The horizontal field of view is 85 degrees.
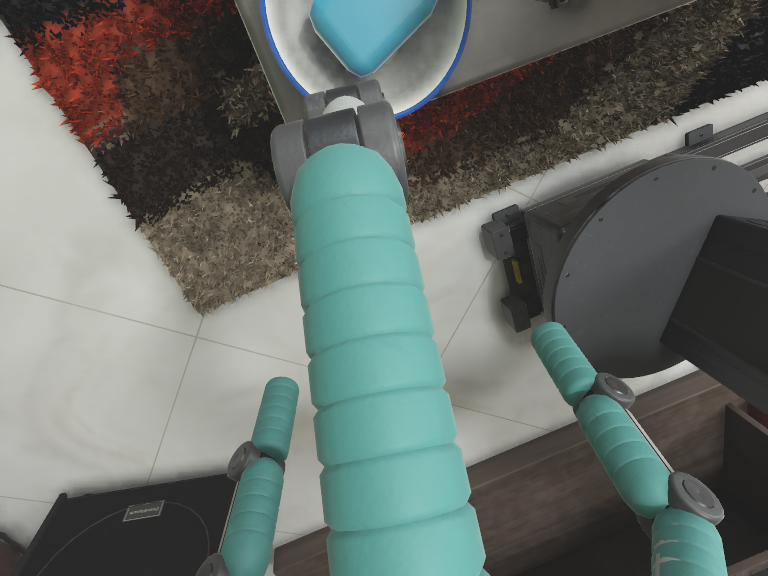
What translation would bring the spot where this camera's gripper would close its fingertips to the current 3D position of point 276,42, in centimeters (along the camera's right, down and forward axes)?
(-7.8, -17.0, 10.7)

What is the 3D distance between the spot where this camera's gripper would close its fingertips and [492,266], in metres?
0.84

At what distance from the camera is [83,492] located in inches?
40.51

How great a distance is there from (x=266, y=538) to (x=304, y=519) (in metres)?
1.24

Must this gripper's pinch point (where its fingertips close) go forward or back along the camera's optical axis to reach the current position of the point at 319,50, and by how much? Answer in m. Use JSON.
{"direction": "forward", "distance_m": 0.150}

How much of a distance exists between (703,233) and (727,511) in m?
1.14

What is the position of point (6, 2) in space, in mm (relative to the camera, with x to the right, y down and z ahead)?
(-555, -420, 616)

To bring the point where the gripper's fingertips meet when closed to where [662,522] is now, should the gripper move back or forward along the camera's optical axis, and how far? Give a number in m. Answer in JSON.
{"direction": "back", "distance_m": 0.061}

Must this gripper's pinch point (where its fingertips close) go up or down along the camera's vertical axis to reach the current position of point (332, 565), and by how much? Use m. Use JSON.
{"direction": "down", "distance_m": 0.023}

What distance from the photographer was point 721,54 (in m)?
0.85

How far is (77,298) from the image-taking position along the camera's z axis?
2.731ft

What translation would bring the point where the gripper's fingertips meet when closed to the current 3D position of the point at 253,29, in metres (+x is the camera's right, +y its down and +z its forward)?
(-0.105, -0.202, 0.145)

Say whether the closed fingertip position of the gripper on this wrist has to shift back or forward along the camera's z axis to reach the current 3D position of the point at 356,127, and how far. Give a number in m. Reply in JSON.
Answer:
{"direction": "back", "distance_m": 0.119}

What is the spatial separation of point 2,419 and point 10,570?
389 millimetres

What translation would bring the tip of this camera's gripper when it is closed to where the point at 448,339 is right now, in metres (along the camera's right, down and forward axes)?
(0.154, 0.124, 0.862)

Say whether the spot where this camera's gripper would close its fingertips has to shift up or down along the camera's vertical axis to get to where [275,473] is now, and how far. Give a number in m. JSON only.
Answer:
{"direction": "down", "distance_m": 0.065}

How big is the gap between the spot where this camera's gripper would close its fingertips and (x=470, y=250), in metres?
0.80

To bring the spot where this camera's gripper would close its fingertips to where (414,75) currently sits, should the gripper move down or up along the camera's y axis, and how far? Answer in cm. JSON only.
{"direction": "up", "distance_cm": 17.4}

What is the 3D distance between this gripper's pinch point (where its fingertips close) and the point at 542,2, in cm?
32.3

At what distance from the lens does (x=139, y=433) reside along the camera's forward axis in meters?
0.99
